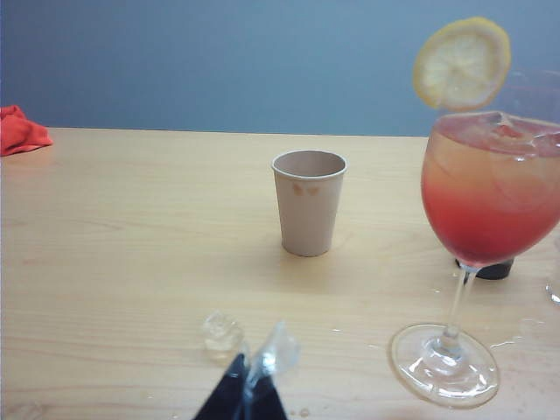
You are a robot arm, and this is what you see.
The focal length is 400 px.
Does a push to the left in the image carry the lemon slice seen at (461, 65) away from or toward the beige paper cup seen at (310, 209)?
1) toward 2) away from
1
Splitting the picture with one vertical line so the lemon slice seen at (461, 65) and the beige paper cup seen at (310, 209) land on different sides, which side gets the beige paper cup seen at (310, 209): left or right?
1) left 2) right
1
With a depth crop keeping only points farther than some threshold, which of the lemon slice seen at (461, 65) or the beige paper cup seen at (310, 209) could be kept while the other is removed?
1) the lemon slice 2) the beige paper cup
2
